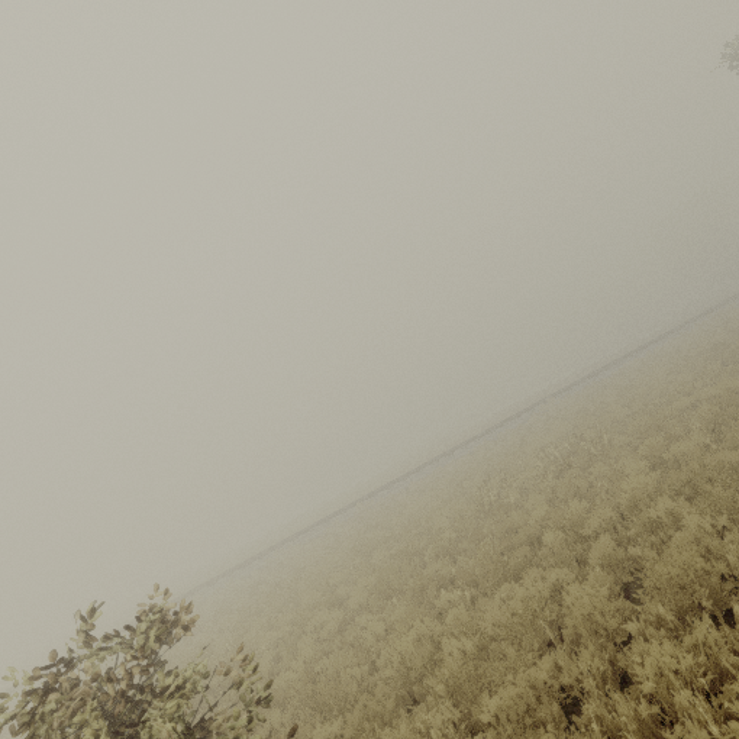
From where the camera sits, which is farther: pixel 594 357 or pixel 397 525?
pixel 594 357

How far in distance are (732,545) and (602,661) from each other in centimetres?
252

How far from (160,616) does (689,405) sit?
13.2 meters

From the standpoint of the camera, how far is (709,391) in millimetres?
11942

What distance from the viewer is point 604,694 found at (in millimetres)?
4375

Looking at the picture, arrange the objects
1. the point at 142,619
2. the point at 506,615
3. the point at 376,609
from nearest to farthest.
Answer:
1. the point at 142,619
2. the point at 506,615
3. the point at 376,609

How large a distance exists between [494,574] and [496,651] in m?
1.87

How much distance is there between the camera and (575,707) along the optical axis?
15.1 ft

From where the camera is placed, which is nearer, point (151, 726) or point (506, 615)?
point (151, 726)

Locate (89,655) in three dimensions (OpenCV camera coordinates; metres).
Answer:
(-3.18, 3.30, 5.51)

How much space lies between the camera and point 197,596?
25.6m

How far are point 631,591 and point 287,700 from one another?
5.79 m

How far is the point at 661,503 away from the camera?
6.56 meters

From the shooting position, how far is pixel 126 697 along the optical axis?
190 inches

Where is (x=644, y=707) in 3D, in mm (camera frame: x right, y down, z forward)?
(2342, 2886, 3725)

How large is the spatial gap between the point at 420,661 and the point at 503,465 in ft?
38.2

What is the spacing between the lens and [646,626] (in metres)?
4.85

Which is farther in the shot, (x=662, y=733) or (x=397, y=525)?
(x=397, y=525)

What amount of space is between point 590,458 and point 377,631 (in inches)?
277

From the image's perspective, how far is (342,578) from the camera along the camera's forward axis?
1344 centimetres

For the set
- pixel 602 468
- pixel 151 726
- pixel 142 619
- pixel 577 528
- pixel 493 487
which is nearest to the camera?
pixel 151 726

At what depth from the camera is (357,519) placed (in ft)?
81.3

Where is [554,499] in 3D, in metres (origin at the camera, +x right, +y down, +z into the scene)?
(4.45, 3.13, 10.73)
